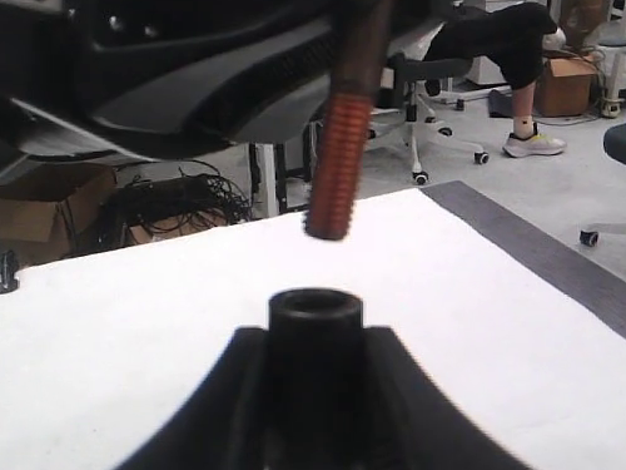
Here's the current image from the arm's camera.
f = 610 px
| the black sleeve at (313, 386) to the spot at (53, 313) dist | 0.579m |
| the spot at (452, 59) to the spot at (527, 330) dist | 1.909m |
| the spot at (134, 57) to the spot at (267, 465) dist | 0.085m |
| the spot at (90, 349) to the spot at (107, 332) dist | 0.024m |
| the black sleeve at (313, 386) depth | 0.107m |
